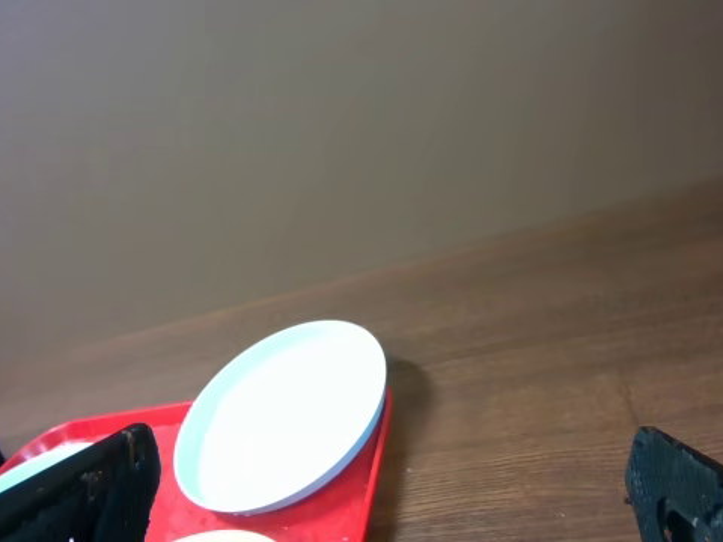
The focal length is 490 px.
Query: how much further forward from the gripper tips to the tray located at (354, 514)
A: 7 cm B: 29 cm C: 14 cm D: 3 cm
Result: C
Query: Up or down in my own frame, to aim at the tray located at (354, 514)?
A: down B: up
Result: A
Query: Which way must you shift to be aligned with the tray located at (354, 514): left or right?
A: left B: right
Result: A
